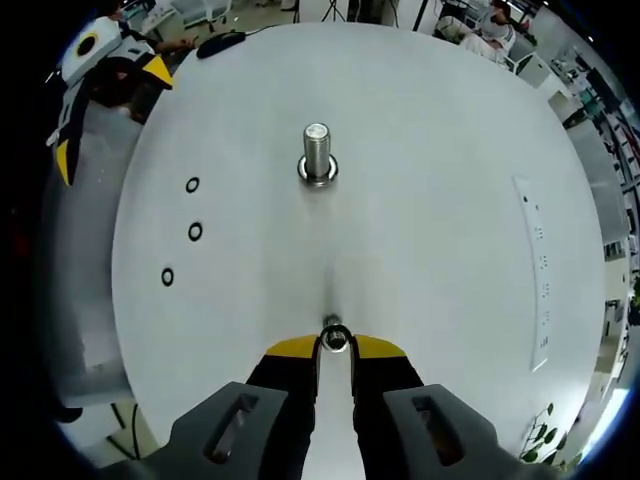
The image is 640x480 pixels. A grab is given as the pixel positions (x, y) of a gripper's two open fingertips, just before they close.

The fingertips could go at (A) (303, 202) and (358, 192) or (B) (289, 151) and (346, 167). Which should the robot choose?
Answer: B

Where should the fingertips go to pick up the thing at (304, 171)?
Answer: [[292, 158], [343, 155]]

